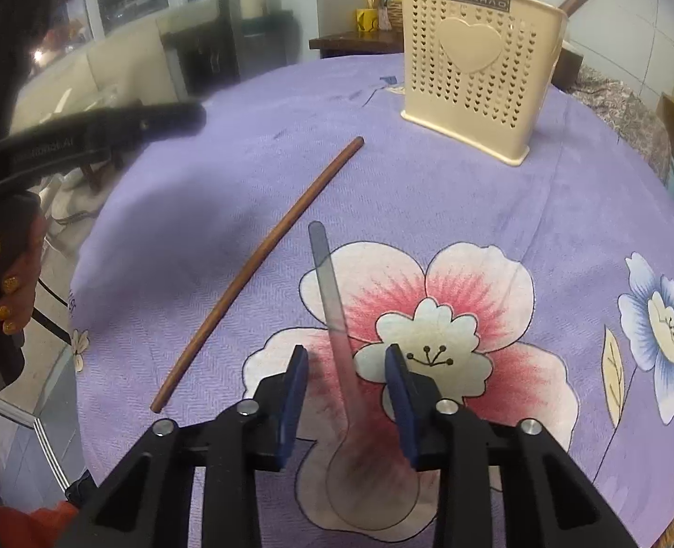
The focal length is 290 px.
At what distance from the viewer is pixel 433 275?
0.488ft

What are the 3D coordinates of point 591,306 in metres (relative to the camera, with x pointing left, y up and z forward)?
(-0.158, -0.019, 0.126)

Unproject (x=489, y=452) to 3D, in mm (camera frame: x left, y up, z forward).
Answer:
(-43, -50, 61)

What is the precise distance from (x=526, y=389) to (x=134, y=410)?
199mm

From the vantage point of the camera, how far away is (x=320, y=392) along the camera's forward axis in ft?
0.39

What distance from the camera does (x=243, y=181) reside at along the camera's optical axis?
0.687 ft

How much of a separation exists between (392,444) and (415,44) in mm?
290

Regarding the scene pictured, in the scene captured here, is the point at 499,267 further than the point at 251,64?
No

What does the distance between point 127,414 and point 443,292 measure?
184 millimetres

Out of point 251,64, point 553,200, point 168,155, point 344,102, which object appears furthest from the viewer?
point 251,64

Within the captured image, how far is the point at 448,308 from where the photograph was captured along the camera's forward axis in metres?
0.14

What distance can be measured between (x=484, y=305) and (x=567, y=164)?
0.738ft

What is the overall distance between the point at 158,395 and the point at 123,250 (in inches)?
4.98

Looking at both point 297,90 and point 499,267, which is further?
point 297,90

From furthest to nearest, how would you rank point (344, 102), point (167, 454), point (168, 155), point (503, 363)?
point (344, 102)
point (168, 155)
point (503, 363)
point (167, 454)

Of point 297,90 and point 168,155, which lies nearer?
point 168,155

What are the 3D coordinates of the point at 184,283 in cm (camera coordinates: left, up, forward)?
(9.2, -0.6, 15.7)

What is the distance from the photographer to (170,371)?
4.93 inches

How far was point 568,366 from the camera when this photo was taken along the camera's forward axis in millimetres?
109

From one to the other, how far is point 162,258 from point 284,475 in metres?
0.15

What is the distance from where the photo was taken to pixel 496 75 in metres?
0.16

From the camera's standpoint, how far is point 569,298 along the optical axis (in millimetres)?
131

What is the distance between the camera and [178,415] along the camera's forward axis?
11.2 centimetres
